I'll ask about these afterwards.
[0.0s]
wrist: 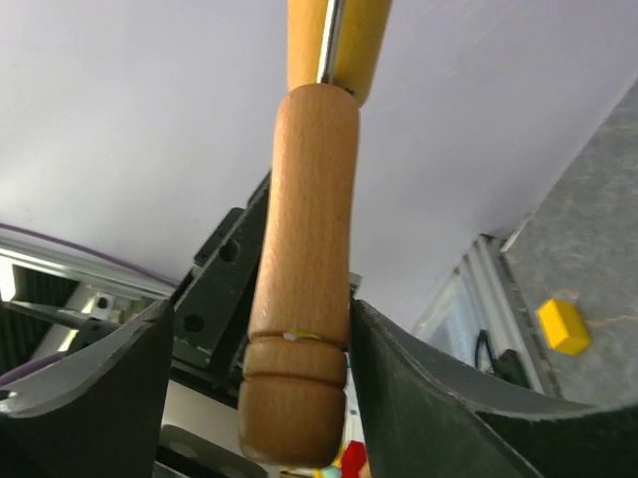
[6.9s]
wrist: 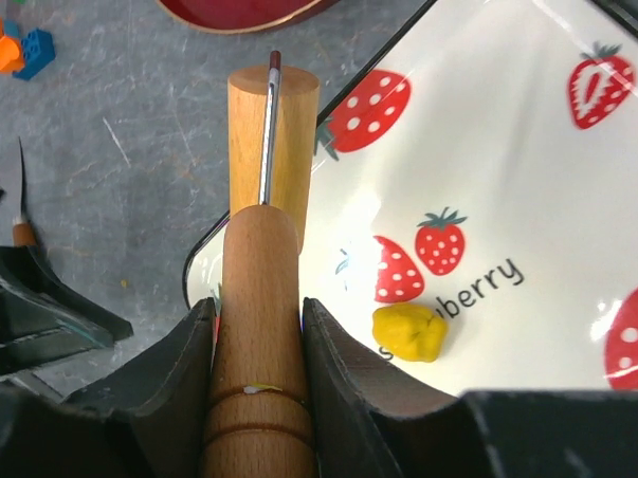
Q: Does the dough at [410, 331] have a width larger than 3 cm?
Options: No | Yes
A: Yes
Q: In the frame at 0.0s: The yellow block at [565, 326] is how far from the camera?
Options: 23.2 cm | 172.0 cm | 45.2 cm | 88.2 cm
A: 45.2 cm
